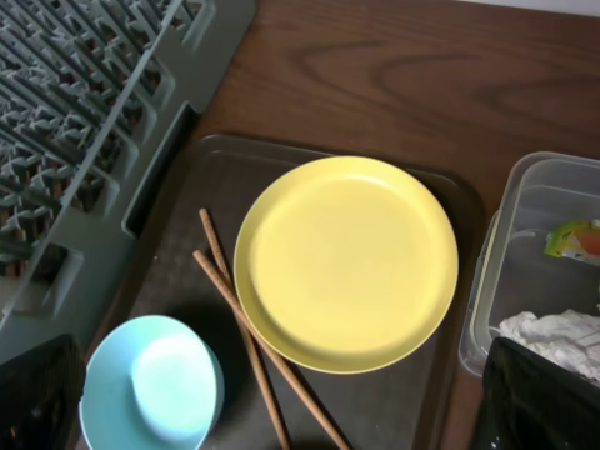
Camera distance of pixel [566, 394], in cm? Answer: 6.9 cm
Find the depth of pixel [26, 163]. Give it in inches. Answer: 18.0 in
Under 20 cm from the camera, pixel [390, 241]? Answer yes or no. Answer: no
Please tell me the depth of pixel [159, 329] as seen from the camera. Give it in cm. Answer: 34.4 cm
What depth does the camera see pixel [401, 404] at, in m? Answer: 0.314 m
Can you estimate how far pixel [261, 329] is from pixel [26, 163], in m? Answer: 0.351 m
